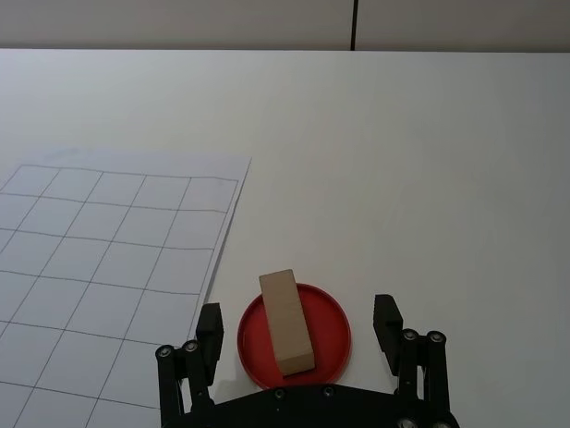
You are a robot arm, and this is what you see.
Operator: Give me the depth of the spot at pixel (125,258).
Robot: 0.254 metres
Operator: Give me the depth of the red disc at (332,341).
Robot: 0.205 metres
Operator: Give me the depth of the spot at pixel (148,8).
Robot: 0.379 metres
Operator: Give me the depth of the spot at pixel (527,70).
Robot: 0.341 metres
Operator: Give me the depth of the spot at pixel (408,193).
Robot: 0.273 metres
